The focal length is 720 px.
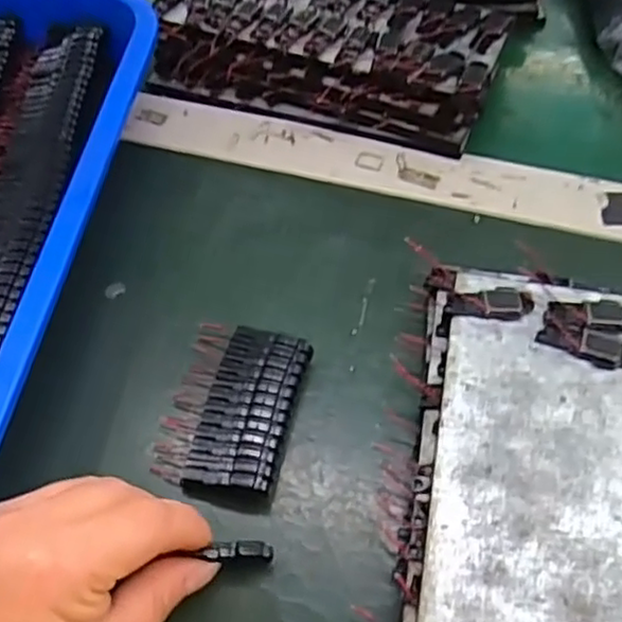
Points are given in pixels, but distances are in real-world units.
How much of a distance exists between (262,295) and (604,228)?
0.184 metres

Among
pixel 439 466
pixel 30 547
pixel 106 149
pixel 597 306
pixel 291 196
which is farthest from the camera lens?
pixel 291 196

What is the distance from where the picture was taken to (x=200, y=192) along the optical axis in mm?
402

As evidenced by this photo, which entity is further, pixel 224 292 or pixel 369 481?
pixel 224 292

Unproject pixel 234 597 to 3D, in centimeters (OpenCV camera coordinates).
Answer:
(-3.1, 11.5, 28.4)

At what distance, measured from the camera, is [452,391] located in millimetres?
305

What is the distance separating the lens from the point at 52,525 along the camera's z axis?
0.228m

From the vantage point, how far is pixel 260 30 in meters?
0.421

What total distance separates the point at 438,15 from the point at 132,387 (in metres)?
0.278

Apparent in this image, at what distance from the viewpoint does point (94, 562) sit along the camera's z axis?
22.3 centimetres

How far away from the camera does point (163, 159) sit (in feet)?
1.352

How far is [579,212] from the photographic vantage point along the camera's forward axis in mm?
394

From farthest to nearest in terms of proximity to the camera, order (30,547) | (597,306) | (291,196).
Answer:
1. (291,196)
2. (597,306)
3. (30,547)

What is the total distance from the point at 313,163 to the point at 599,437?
0.704ft

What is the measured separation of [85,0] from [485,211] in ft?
0.881

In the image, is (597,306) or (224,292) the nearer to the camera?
(597,306)

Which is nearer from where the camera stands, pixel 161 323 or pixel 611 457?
pixel 611 457

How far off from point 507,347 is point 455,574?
102 millimetres

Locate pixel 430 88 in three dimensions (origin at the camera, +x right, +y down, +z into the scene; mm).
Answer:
(64, -120, 395)

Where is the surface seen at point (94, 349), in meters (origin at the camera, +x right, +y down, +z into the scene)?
(-0.107, 0.019, 0.348)

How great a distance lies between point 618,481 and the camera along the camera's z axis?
28.5cm

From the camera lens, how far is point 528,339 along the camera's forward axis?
1.048 feet

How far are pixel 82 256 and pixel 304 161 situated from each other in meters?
0.137
